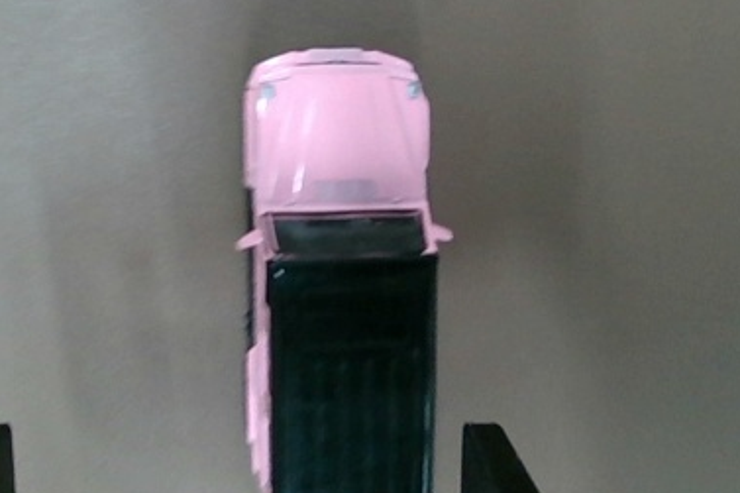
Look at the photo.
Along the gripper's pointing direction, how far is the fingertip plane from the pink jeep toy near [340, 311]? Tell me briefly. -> 2.0 centimeters along the approach axis.
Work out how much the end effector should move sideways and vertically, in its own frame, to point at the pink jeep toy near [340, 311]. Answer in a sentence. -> Shift 2.3 centimeters right and 2.2 centimeters up.
